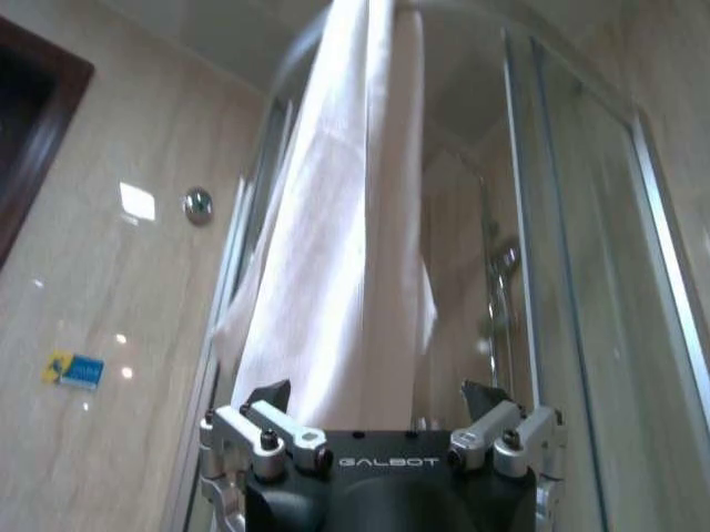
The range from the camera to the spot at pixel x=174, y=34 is 130.9 cm.
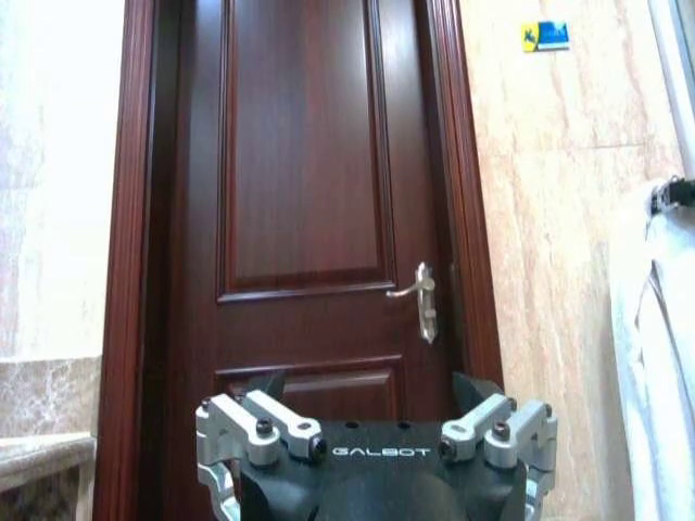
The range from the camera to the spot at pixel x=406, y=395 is 84.0 cm.
